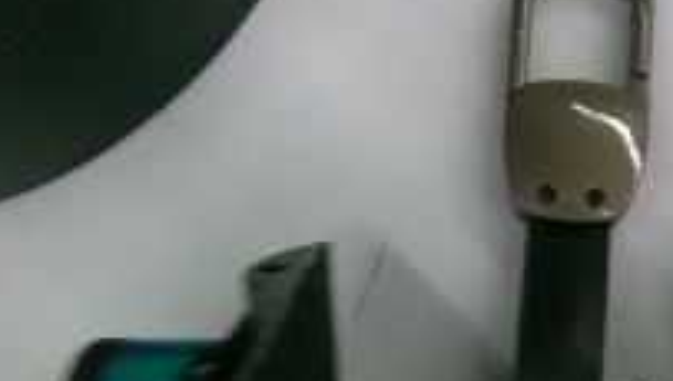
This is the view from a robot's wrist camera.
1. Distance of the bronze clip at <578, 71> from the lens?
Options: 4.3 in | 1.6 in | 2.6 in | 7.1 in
4.3 in
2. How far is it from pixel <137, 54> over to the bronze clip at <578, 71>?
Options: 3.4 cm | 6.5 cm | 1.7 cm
6.5 cm
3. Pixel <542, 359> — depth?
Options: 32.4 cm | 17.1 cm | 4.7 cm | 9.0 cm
9.0 cm
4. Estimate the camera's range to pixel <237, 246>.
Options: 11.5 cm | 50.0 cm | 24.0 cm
11.5 cm
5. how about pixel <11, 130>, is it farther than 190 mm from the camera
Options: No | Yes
No
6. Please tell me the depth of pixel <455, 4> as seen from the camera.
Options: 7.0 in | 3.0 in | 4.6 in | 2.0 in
4.6 in
